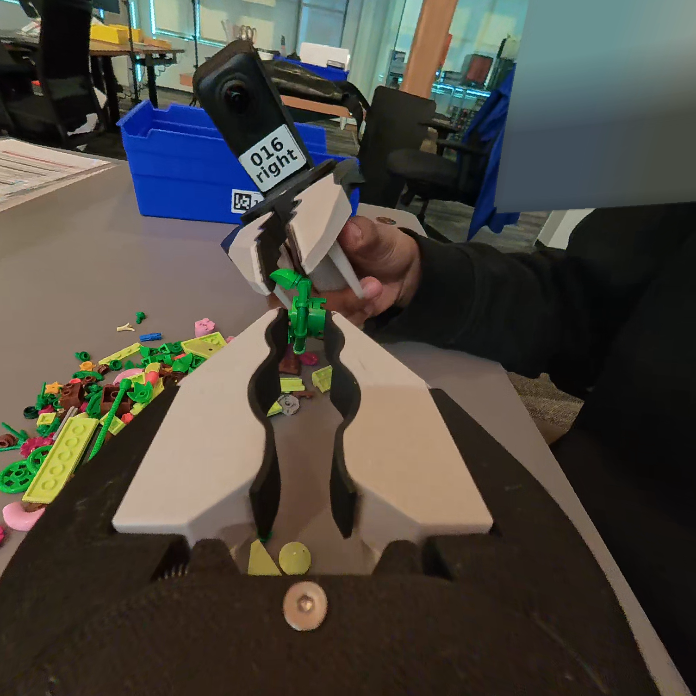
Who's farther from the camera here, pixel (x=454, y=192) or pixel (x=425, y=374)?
Pixel (x=454, y=192), by depth.
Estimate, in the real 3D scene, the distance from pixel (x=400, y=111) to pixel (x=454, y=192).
approx 2.9 feet
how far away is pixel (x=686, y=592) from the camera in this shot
It's about 0.7 feet away.
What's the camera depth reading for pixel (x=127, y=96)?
13.6 feet, roughly.
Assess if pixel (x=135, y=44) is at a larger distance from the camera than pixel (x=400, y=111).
Yes.
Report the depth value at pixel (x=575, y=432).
1.0 feet from the camera.
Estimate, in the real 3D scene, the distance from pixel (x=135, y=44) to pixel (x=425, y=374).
14.9 feet
